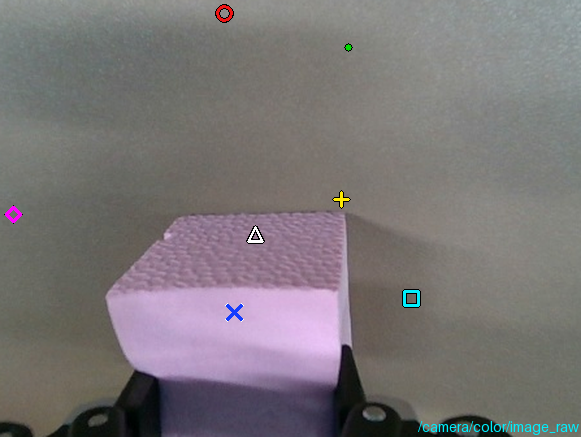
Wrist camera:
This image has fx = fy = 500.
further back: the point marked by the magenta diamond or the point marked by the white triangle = point marked by the magenta diamond
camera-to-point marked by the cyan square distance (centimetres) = 18.1
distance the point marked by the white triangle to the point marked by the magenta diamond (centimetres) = 10.1
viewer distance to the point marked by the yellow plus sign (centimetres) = 17.2
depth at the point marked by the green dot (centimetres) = 15.4
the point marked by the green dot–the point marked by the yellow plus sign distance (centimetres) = 5.0
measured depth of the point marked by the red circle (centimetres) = 15.5
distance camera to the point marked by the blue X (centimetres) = 12.4
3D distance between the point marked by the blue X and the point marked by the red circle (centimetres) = 9.4
